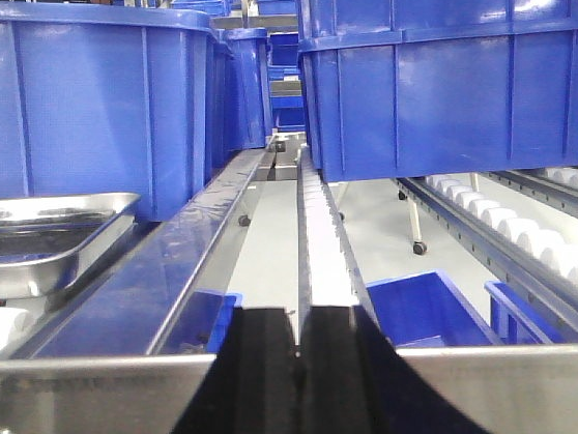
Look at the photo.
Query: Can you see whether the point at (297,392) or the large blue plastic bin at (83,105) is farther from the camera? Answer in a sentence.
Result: The large blue plastic bin at (83,105), it's more distant.
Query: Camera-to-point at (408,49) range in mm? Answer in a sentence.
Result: I'd estimate 576 mm.
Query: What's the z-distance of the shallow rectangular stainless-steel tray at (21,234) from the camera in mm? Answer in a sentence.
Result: I'd estimate 403 mm.
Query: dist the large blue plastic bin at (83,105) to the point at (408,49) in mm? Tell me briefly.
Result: About 358 mm.
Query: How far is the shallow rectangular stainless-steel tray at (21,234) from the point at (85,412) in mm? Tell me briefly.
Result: 293 mm or so.
